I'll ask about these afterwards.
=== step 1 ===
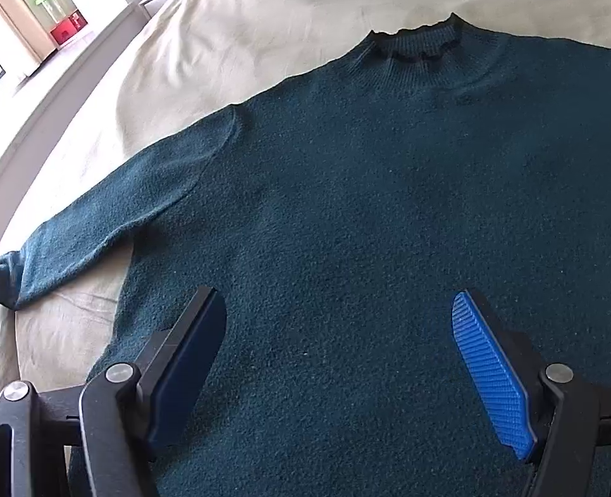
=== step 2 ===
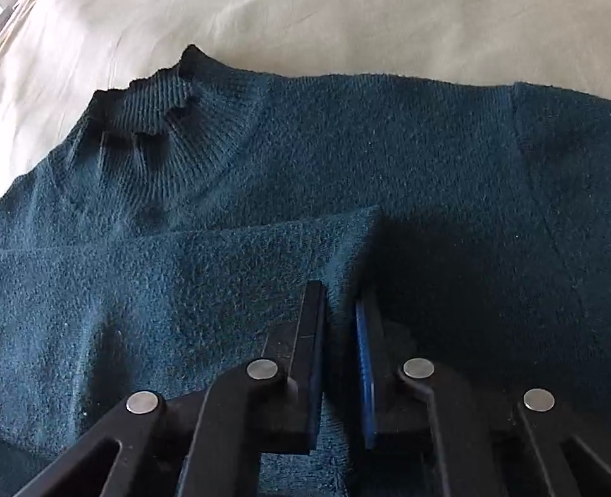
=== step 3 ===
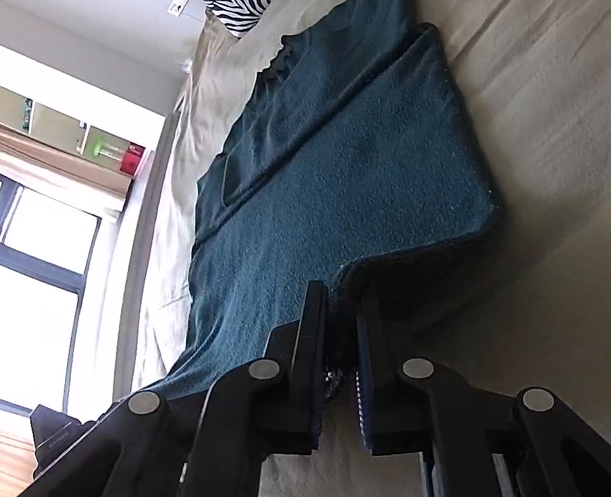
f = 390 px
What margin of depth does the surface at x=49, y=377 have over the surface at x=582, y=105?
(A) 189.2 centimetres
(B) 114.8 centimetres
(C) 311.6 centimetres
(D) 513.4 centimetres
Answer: A
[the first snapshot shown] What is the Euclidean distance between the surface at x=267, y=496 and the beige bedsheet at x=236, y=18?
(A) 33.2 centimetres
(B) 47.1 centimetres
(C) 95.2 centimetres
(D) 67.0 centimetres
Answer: D
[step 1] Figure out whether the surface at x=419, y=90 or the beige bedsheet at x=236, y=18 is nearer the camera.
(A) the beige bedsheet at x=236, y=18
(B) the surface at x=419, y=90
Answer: B
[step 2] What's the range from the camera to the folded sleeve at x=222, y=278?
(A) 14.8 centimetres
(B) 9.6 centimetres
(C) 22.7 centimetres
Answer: A
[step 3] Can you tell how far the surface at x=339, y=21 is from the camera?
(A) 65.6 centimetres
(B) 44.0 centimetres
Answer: B
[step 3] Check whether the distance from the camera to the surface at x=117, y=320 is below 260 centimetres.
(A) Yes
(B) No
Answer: A
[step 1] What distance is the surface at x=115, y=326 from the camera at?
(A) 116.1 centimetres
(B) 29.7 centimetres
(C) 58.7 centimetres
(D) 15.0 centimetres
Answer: B
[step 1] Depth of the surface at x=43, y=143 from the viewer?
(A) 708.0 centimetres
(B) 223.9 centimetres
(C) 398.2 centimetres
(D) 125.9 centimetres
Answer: D
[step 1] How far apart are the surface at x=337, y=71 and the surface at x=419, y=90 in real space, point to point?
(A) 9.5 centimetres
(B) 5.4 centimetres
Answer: A
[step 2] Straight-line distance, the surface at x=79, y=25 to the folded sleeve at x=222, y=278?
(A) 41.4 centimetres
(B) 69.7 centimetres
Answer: A
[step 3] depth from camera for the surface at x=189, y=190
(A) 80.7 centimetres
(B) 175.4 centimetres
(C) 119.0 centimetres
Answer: A
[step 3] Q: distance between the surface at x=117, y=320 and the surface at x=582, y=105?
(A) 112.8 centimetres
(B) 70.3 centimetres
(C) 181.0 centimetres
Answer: C
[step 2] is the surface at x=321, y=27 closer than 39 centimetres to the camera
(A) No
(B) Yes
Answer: B
